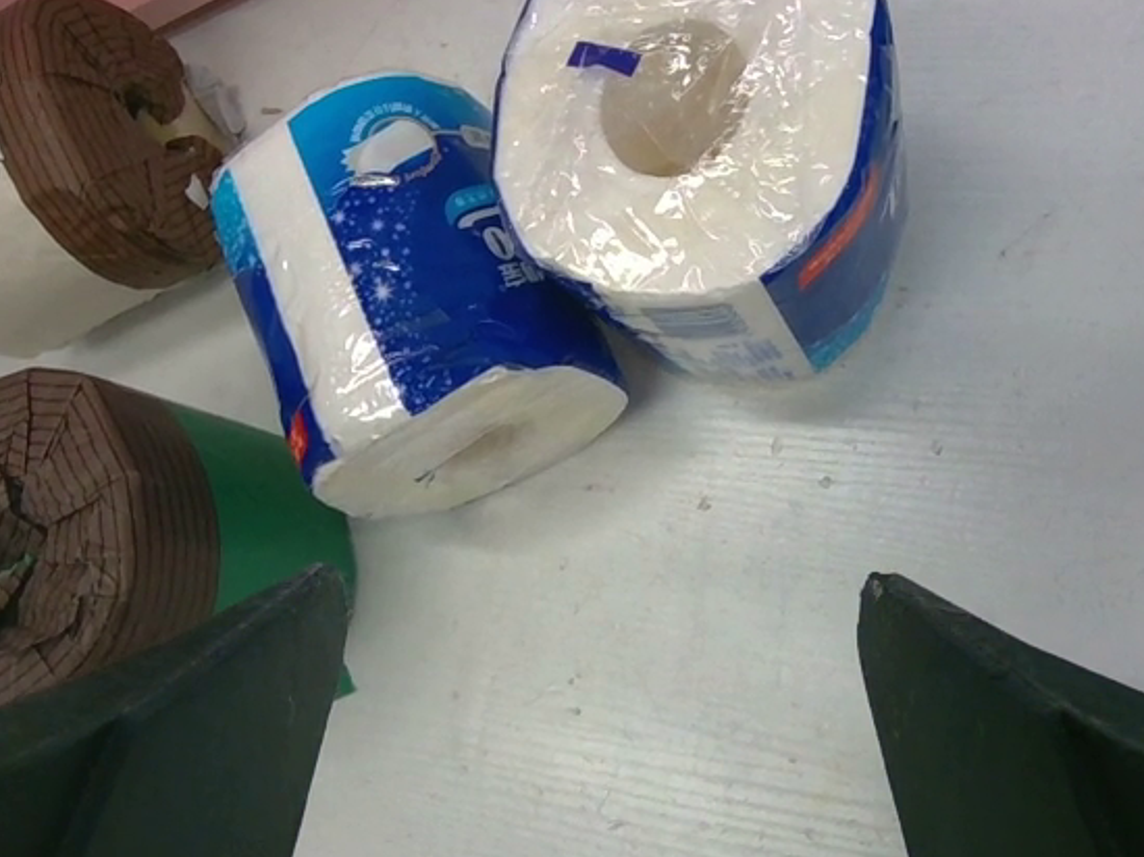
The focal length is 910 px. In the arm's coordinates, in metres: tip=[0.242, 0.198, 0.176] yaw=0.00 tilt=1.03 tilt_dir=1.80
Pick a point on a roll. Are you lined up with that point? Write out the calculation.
Roll: at (444, 371)
Spot straight below the gripper: (779, 582)
Error right in the picture ≈ -0.075 m
Error up in the picture ≈ 0.058 m
Picture right, in the arm's axes = (cos(yaw), sin(yaw)) = (cos(0.00), sin(0.00)) = (1.000, 0.000)
Picture up, in the arm's axes = (-sin(yaw), cos(yaw)) = (0.000, 1.000)
Move = error right × picture right + error up × picture up = -0.075 × (1.000, 0.000) + 0.058 × (0.000, 1.000) = (-0.075, 0.058) m
Goal = tip + move = (0.242, 0.198) + (-0.075, 0.058) = (0.167, 0.256) m
Distance to move = √((-0.075)² + 0.058²) = 0.095 m
Lined up (within 0.02 m)? 0.095 ≥ 0.02, so no
